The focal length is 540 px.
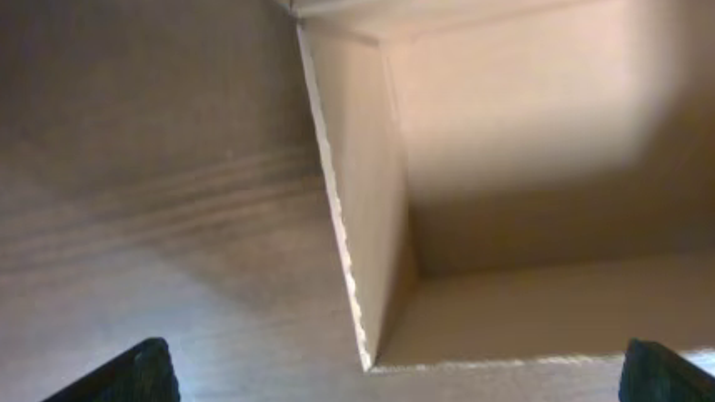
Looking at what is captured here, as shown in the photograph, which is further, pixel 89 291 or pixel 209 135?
pixel 89 291

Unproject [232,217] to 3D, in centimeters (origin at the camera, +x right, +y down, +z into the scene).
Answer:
(-7.5, 1.0, 33.9)

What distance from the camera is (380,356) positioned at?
22.1 cm

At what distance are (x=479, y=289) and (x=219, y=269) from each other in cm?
16.6

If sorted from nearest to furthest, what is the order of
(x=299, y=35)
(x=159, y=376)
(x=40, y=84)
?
(x=159, y=376), (x=299, y=35), (x=40, y=84)

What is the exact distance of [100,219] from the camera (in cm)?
37.0

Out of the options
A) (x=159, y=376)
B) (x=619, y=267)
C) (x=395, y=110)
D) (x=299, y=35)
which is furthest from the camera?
(x=395, y=110)

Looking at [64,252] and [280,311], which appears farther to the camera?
[64,252]

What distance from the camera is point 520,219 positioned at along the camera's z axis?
285mm

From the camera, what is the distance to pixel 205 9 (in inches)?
12.35

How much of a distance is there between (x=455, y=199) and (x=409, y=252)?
39 mm

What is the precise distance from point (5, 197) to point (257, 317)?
19.8 cm

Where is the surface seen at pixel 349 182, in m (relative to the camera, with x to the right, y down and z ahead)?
(-0.003, -0.007, 0.210)

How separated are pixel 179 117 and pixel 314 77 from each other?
17.1 centimetres

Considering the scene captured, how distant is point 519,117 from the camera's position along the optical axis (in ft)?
0.90

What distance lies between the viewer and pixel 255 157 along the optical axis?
32.5cm

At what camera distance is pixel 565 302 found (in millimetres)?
235

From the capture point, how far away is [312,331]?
34.0cm

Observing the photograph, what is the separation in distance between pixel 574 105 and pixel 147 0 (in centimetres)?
25.2

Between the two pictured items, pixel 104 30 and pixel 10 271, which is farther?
pixel 10 271

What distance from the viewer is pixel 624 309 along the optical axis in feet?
0.71

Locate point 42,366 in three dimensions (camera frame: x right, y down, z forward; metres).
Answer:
(-0.225, 0.118, 0.415)

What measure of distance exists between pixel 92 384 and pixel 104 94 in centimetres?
30.9
